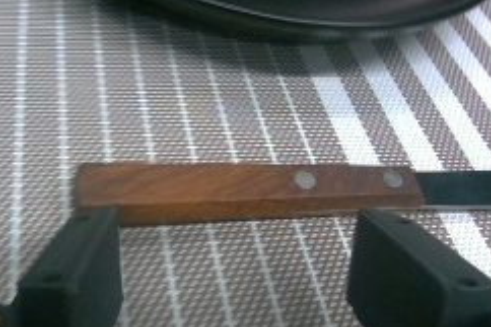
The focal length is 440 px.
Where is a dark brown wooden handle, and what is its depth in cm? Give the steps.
Pixel: (163, 193)
Opposite edges: (76, 193), (421, 193)
Span in the image = 421 - 76 = 345 px
Real span ≈ 9.6 cm
Depth = focal length × real span / span in the image = 440 × 9.6 / 345 = 12.2 cm
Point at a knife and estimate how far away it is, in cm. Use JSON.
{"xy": [203, 191], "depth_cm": 11.7}
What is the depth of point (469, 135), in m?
0.156
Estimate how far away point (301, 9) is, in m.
0.145
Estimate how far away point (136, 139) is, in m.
0.135
